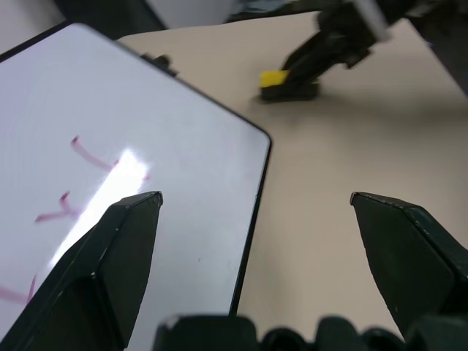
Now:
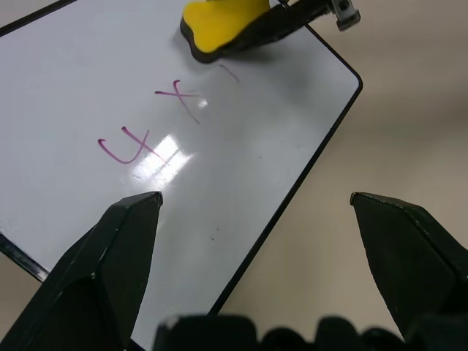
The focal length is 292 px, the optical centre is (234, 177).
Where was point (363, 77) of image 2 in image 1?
[270, 131]
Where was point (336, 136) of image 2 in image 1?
[264, 200]
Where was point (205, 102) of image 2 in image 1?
hidden
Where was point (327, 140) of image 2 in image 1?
[258, 209]
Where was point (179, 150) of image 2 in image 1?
hidden
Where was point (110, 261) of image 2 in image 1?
on the gripper
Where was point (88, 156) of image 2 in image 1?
out of view
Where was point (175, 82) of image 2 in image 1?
[63, 196]
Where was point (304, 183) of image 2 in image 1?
[248, 268]
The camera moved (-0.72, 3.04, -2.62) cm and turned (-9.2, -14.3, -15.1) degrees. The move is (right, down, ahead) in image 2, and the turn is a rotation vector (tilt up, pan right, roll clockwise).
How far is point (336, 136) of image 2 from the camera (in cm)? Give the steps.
In image 1: (264, 200)
Lens distortion: small
With the camera's turn undone = (264, 200) rotated by (9.2, 14.3, 15.1) degrees = (339, 171)
Shift in y = 171 - 136 = 35 px
Pixels from centre = 171 - 177 = -6 px
Depth = (focal length * move down - pixels from centre * move ahead) / shift = (292 * 3.04 - (-6) * (-2.62)) / 35 = (887.68 - 15.72) / 35 = 871.96 / 35 = 24.9 cm
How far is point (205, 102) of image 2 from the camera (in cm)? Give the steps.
In image 1: hidden, so can't triangulate
Estimated depth: about 20.3 cm
